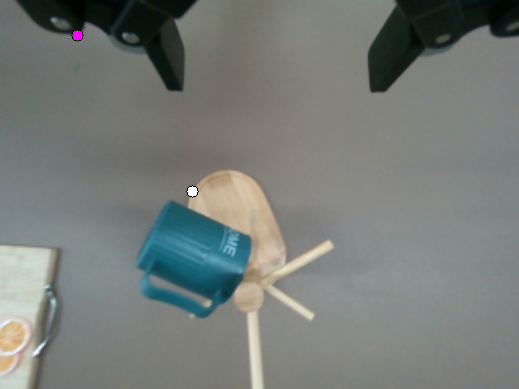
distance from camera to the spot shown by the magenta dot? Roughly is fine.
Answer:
about 628 mm
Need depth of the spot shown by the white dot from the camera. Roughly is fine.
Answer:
about 569 mm
